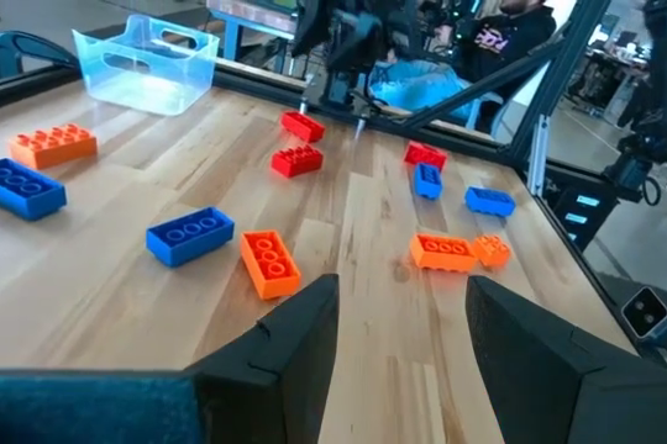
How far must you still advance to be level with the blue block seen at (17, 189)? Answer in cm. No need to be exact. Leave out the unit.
22
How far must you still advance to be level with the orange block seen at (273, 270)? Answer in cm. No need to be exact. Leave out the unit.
20
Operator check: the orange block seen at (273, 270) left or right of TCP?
left
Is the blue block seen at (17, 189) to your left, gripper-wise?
Yes.
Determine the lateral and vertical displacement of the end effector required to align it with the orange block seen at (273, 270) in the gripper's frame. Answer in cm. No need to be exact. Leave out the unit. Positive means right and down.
-9, 9
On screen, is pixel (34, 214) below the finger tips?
No.
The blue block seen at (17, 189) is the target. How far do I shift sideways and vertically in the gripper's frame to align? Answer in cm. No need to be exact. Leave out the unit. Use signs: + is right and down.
-30, 3
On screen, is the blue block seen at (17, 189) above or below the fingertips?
Above.
